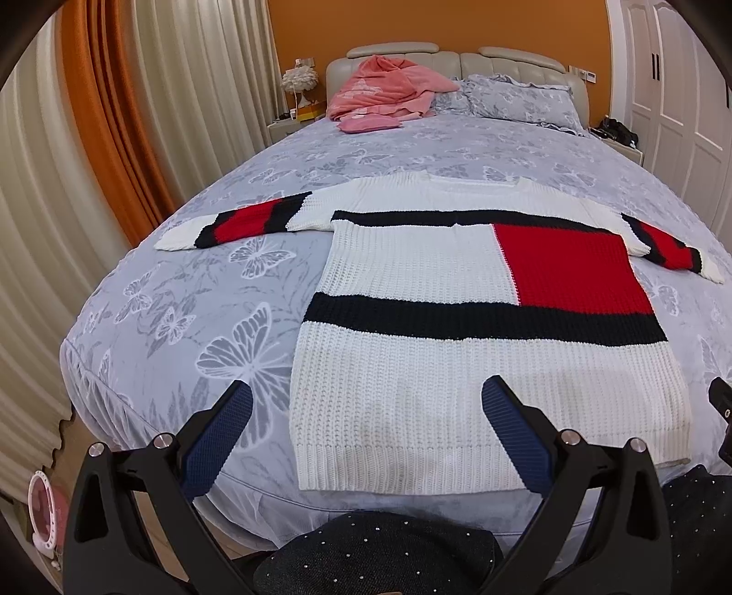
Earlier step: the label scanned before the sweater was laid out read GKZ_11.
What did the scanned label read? GKZ_11
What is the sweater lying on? The bed.
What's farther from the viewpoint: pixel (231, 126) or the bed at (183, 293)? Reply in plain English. Pixel (231, 126) sits farther back.
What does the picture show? A bedroom where a knitted sweater with white, black and red blocks lies spread out on a bed, with black gripper jaws in the foreground.
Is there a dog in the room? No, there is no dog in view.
